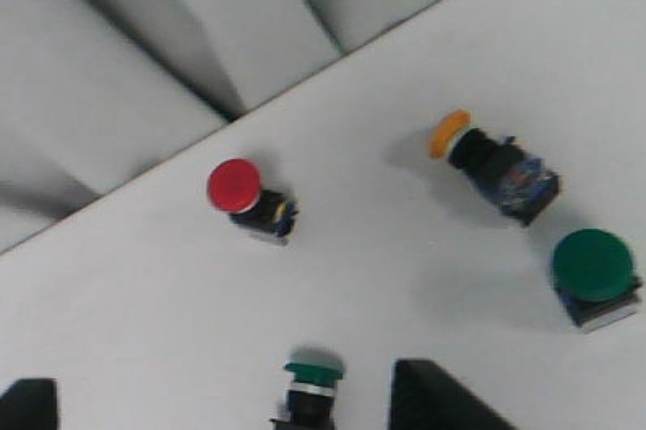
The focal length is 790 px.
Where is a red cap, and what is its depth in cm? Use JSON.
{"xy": [234, 184], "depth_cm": 51.8}
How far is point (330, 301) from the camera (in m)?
0.544
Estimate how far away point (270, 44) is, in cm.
55.9
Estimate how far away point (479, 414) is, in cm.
10.3
